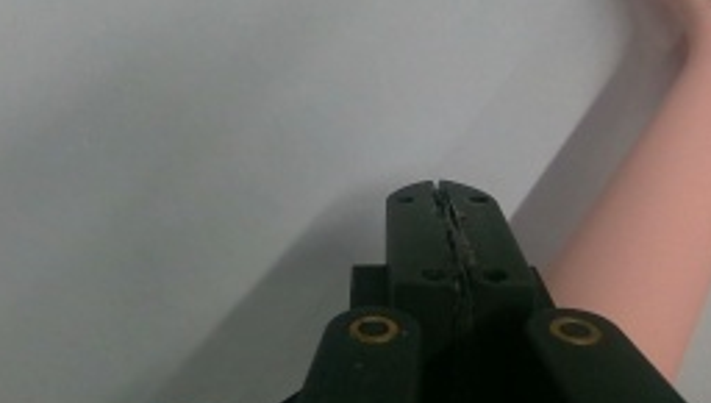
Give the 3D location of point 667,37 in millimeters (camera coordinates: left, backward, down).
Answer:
(-77, -143, -40)

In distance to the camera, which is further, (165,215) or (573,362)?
(165,215)

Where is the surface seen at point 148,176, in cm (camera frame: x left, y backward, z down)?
(4.0, -11.9, -0.5)

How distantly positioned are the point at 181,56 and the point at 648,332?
0.338 feet

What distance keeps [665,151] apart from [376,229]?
0.182ft

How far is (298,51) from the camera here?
0.429 feet

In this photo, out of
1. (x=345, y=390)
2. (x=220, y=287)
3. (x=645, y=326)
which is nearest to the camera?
(x=345, y=390)

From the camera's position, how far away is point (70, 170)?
0.118m

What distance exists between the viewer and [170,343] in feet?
0.362

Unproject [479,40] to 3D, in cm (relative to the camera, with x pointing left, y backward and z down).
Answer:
(-2.8, -13.7, -3.7)

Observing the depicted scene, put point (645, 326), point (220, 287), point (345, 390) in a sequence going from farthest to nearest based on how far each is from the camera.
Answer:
point (220, 287) → point (645, 326) → point (345, 390)

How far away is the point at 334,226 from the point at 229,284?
0.075 feet

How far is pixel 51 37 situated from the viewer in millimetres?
126

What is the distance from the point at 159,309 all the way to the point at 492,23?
0.312 feet

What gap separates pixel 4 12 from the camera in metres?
0.127

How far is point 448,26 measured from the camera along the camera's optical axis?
0.137 metres

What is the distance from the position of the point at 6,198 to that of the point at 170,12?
0.050 meters

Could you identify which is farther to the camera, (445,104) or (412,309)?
(445,104)

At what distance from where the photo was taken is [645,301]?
94 millimetres

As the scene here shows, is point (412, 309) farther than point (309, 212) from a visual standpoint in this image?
No

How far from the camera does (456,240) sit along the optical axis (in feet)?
0.282

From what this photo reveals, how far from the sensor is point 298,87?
0.128 meters

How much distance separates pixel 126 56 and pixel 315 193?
49 mm
